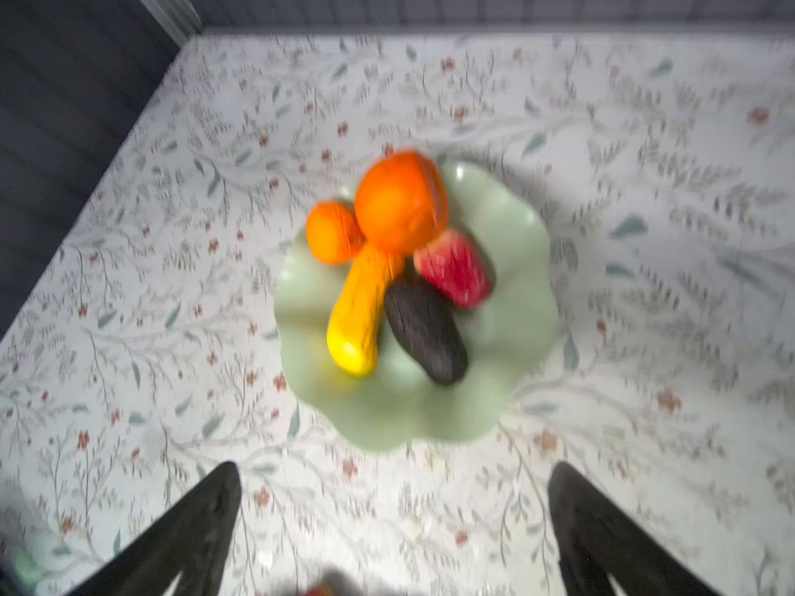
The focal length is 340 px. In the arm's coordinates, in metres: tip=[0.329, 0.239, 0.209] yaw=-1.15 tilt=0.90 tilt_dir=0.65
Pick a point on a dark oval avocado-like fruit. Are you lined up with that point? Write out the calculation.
Dark oval avocado-like fruit: pixel (417, 307)
Going straight down, the gripper lands at: (460, 454)
Offset right in the image ≈ -0.020 m
Offset up in the image ≈ 0.101 m
Image right, in the arm's axes = (cos(yaw), sin(yaw)) = (cos(-1.15), sin(-1.15)) = (0.408, -0.913)
Image up, in the arm's axes = (-sin(yaw), cos(yaw)) = (0.913, 0.408)
Move = offset right × image right + offset up × image up = -0.020 × (0.408, -0.913) + 0.101 × (0.913, 0.408) = (0.084, 0.059) m
Target = tip + move = (0.329, 0.239) + (0.084, 0.059) = (0.413, 0.298) m
Distance to move = √(0.084² + 0.059²) = 0.103 m
Lined up (within 0.02 m)? 0.103 ≥ 0.02, so no
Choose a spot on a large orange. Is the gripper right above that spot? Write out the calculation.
Large orange: pixel (400, 205)
Going straight down, the gripper lands at: (460, 454)
Offset right in the image ≈ -0.020 m
Offset up in the image ≈ 0.158 m
Image right, in the arm's axes = (cos(yaw), sin(yaw)) = (cos(-1.15), sin(-1.15)) = (0.408, -0.913)
Image up, in the arm's axes = (-sin(yaw), cos(yaw)) = (0.913, 0.408)
Move = offset right × image right + offset up × image up = -0.020 × (0.408, -0.913) + 0.158 × (0.913, 0.408) = (0.136, 0.083) m
Target = tip + move = (0.329, 0.239) + (0.136, 0.083) = (0.465, 0.322) m
Distance to move = √(0.136² + 0.083²) = 0.159 m
Lined up (within 0.02 m)? 0.159 ≥ 0.02, so no
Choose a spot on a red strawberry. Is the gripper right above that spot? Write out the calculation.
Red strawberry: pixel (450, 265)
Going straight down, the gripper lands at: (460, 454)
Offset right in the image ≈ 0.008 m (measured in the arm's xy plane; from this camera angle, the point appears left of the landing spot)
Offset up in the image ≈ 0.136 m
Image right, in the arm's axes = (cos(yaw), sin(yaw)) = (cos(-1.15), sin(-1.15)) = (0.408, -0.913)
Image up, in the arm's axes = (-sin(yaw), cos(yaw)) = (0.913, 0.408)
Move = offset right × image right + offset up × image up = 0.008 × (0.408, -0.913) + 0.136 × (0.913, 0.408) = (0.127, 0.048) m
Target = tip + move = (0.329, 0.239) + (0.127, 0.048) = (0.456, 0.287) m
Distance to move = √(0.127² + 0.048²) = 0.136 m
Lined up (within 0.02 m)? 0.136 ≥ 0.02, so no
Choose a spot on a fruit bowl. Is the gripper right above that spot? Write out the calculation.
Fruit bowl: pixel (387, 408)
Going straight down, the gripper lands at: (460, 454)
Offset right in the image ≈ -0.053 m
Offset up in the image ≈ 0.034 m
Image right, in the arm's axes = (cos(yaw), sin(yaw)) = (cos(-1.15), sin(-1.15)) = (0.408, -0.913)
Image up, in the arm's axes = (-sin(yaw), cos(yaw)) = (0.913, 0.408)
Move = offset right × image right + offset up × image up = -0.053 × (0.408, -0.913) + 0.034 × (0.913, 0.408) = (0.009, 0.062) m
Target = tip + move = (0.329, 0.239) + (0.009, 0.062) = (0.338, 0.301) m
Distance to move = √(0.009² + 0.062²) = 0.063 m
Lined up (within 0.02 m)? 0.063 ≥ 0.02, so no
